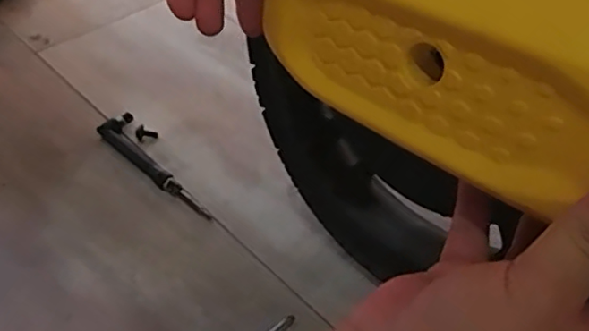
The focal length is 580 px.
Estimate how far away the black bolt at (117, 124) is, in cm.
54.0
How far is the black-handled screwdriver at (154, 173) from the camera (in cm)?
51.0
